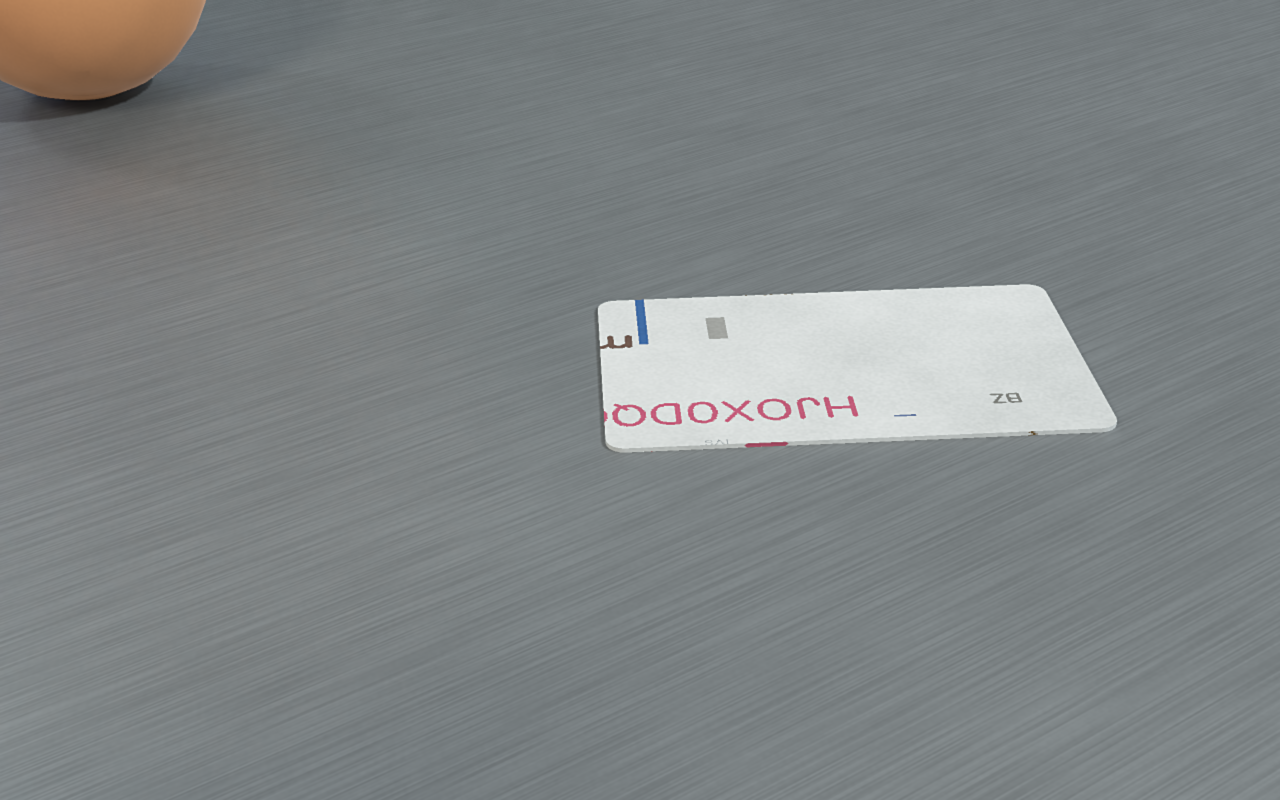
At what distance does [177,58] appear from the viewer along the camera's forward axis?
0.46 metres

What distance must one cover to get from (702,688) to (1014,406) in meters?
0.09

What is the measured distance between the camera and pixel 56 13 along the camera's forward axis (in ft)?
1.31

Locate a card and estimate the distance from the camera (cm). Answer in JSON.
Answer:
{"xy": [842, 369], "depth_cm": 30.8}

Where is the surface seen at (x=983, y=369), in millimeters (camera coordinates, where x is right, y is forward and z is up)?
(61, 307, 5)

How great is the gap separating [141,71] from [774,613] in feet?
0.82

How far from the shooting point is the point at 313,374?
312mm

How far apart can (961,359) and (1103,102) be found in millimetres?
141

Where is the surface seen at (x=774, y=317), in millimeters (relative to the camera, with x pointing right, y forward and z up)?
(25, 326, 15)

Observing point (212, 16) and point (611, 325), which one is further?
point (212, 16)

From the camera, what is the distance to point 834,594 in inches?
9.92

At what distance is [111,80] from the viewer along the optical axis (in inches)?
16.51

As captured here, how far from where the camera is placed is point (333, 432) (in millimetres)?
294

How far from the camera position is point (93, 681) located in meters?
0.24

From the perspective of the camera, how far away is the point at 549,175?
389mm

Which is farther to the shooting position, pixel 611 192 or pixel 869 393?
pixel 611 192

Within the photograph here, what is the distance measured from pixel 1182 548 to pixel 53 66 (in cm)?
28.4

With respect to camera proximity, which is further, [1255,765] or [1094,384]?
[1094,384]
